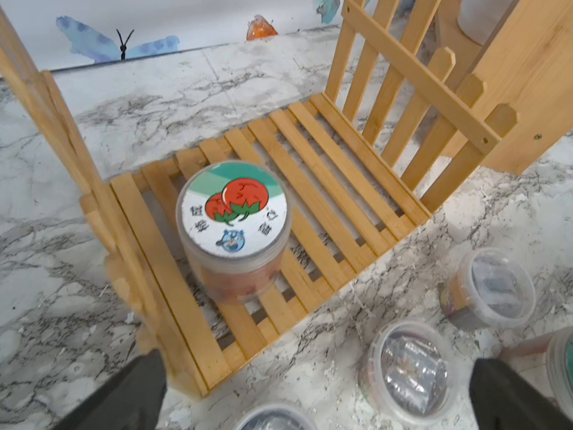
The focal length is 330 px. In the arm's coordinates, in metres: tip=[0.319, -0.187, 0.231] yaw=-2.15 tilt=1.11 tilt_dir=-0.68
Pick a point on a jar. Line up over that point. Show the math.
Jar: pixel (234, 206)
Going straight down, the gripper lands at: (272, 413)
Error right in the picture ≈ -0.039 m
Error up in the picture ≈ 0.113 m
Picture right, in the arm's axes = (cos(yaw), sin(yaw)) = (cos(-2.15), sin(-2.15)) = (-0.547, -0.837)
Picture up, in the arm's axes = (-sin(yaw), cos(yaw)) = (0.837, -0.547)
Move = error right · picture right + error up · picture up = -0.039 · (-0.547, -0.837) + 0.113 · (0.837, -0.547) = (0.116, -0.029) m
New position = tip + move = (0.319, -0.187) + (0.116, -0.029) = (0.435, -0.216) m
Length of the move = √(0.116² + (-0.029)²) = 0.120 m
Lined up already (within 0.02 m)? 0.120 ≥ 0.02, so no
